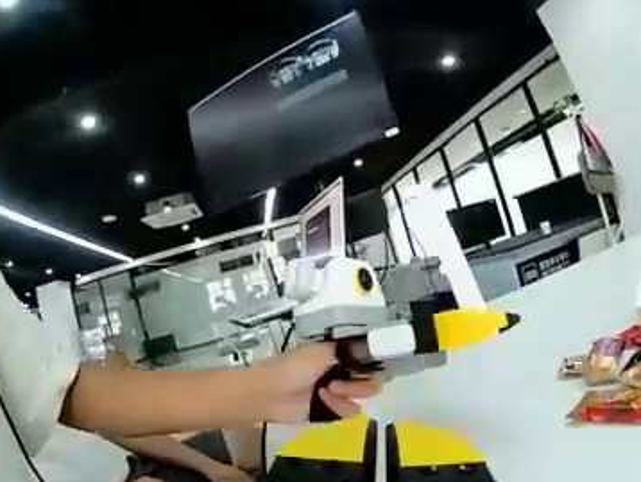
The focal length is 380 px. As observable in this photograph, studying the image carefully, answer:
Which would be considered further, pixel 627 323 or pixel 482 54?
pixel 482 54

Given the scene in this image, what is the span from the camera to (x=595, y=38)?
1919mm

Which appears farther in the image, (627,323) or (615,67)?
(615,67)

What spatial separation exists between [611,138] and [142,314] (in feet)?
17.632

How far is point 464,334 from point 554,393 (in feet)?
0.431

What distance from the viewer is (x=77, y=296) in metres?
4.573

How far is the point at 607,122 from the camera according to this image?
2020 millimetres

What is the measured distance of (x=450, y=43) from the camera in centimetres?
299.6

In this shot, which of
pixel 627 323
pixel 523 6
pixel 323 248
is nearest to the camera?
pixel 627 323

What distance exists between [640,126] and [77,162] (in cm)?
472.1

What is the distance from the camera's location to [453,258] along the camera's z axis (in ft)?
0.847

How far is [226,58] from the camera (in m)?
2.587

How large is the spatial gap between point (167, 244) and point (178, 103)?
2.365 m

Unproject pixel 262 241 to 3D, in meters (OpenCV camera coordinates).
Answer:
(-0.748, -0.001, 4.812)

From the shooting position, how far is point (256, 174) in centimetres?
98.2

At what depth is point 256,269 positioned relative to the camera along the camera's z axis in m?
4.749

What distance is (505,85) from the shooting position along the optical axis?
3484 millimetres

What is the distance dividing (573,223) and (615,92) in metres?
1.040

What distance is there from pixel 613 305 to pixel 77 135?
3629 millimetres

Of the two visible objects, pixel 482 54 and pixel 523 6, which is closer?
pixel 523 6

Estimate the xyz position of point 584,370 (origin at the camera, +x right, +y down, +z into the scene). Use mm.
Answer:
(221, 111, 249)

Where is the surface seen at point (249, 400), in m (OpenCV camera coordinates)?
(-0.067, 0.141, 0.313)

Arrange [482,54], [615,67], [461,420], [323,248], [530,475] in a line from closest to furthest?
1. [530,475]
2. [461,420]
3. [323,248]
4. [615,67]
5. [482,54]
